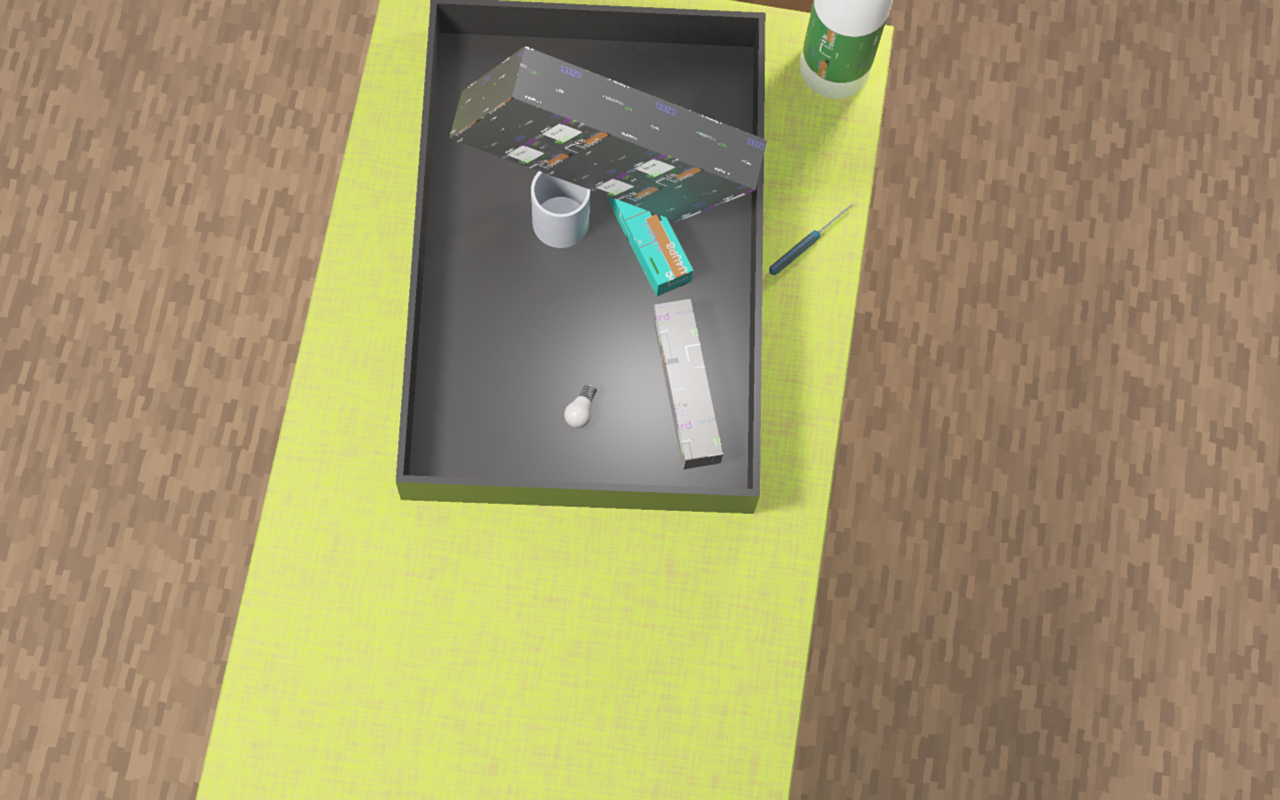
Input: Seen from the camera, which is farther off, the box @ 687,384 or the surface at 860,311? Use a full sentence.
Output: Ranking the box @ 687,384 and the surface at 860,311 by depth, the farther comes out as the surface at 860,311.
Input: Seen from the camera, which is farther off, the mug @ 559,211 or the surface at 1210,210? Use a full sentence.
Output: Ranking the mug @ 559,211 and the surface at 1210,210 by depth, the farther comes out as the surface at 1210,210.
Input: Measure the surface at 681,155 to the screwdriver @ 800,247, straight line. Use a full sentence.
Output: Taking depth into account, the surface at 681,155 and the screwdriver @ 800,247 are 0.30 meters apart.
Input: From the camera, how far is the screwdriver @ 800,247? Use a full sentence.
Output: In camera coordinates, the screwdriver @ 800,247 has a depth of 2.36 meters.
